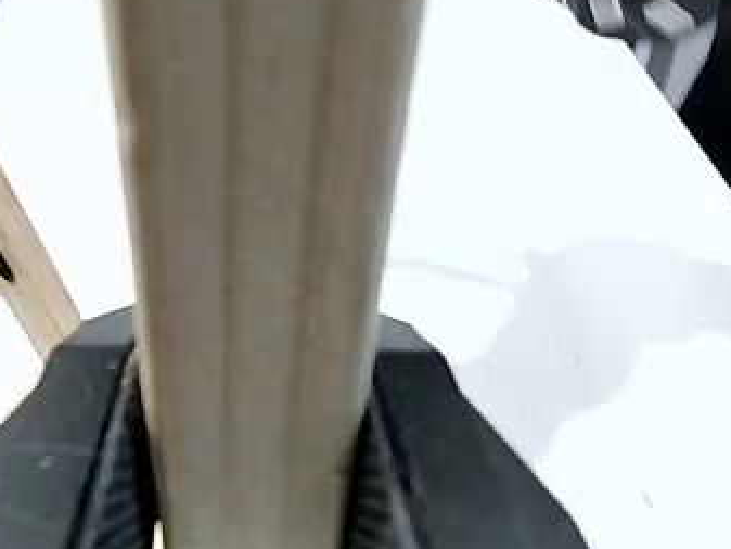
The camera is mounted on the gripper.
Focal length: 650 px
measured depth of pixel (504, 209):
494 mm.
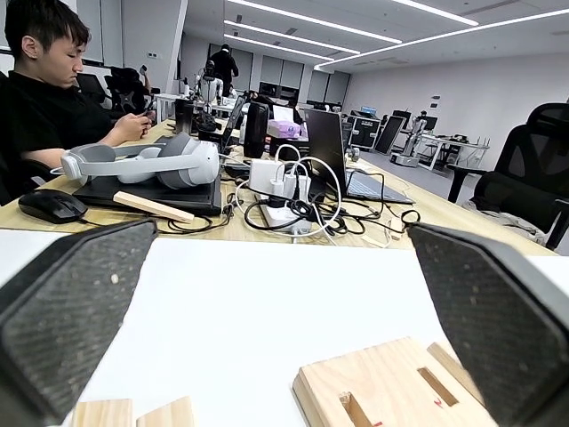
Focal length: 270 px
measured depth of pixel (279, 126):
1182 mm.
